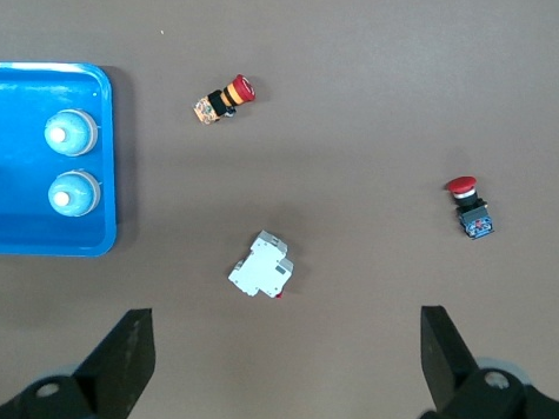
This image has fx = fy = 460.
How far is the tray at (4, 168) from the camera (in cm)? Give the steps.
True span ≈ 26.1 cm
Edge pixels: (27, 62), (27, 253)
Span in the image = 253 − 62 = 191 px
Depth = focal length × true span / span in the image = 460 × 26.1 / 191 = 62.9 cm
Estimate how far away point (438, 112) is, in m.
0.61
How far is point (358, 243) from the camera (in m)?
0.64
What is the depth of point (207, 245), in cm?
64.6
